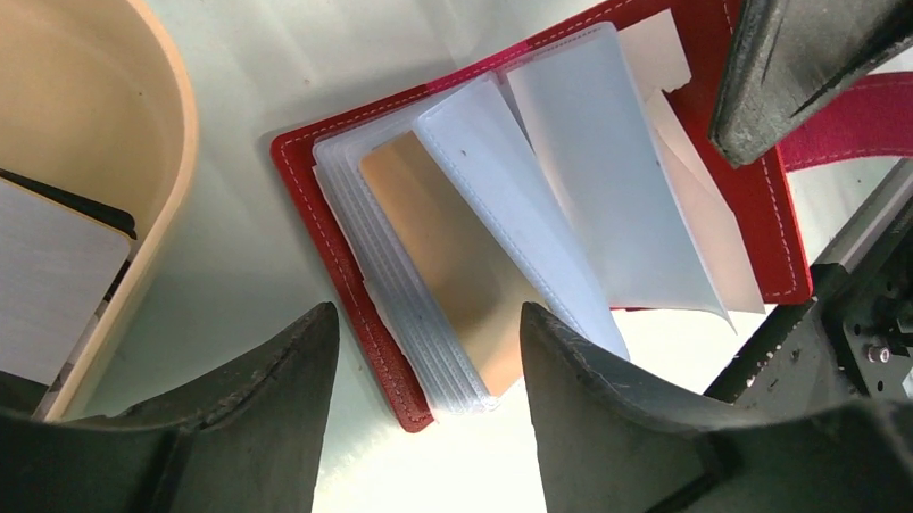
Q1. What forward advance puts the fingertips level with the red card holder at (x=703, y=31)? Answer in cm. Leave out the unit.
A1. 5.1

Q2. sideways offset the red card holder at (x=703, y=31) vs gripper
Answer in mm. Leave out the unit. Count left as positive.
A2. -76

